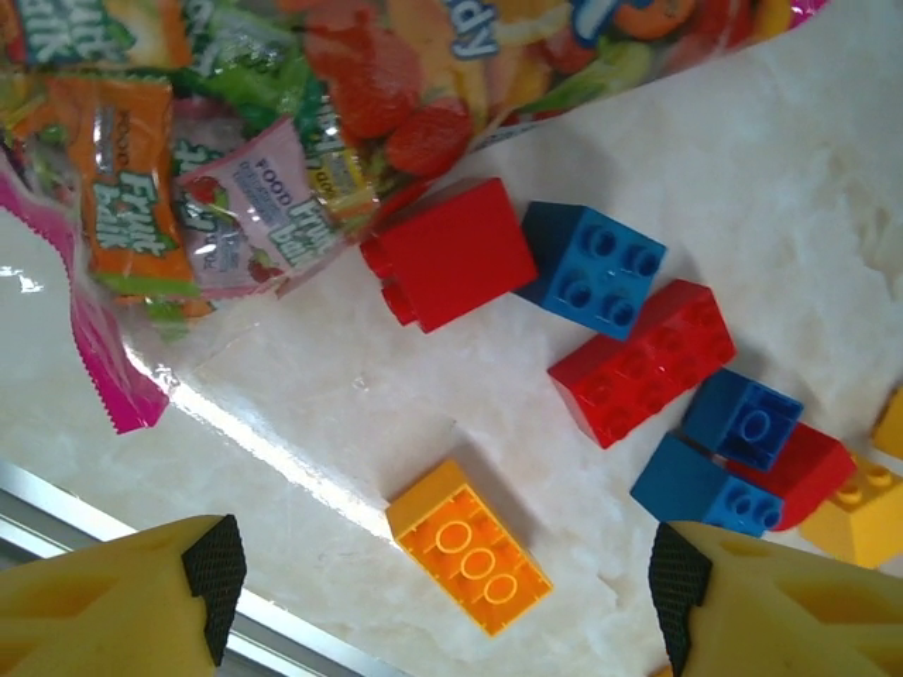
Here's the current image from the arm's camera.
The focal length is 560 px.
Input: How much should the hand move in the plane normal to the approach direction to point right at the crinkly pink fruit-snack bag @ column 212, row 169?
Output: left: 0.052 meters; up: 0.053 meters
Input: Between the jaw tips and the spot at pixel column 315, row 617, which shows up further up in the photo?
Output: the jaw tips
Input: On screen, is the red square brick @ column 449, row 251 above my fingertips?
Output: yes
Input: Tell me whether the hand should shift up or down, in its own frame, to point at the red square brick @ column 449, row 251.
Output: up
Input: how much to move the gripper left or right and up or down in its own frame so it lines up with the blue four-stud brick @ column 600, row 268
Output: right: 0.045 meters; up: 0.020 meters
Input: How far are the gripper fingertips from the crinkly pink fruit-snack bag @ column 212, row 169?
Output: about 0.094 meters
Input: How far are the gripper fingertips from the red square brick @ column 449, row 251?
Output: about 0.086 meters
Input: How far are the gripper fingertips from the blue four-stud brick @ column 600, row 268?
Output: about 0.100 meters
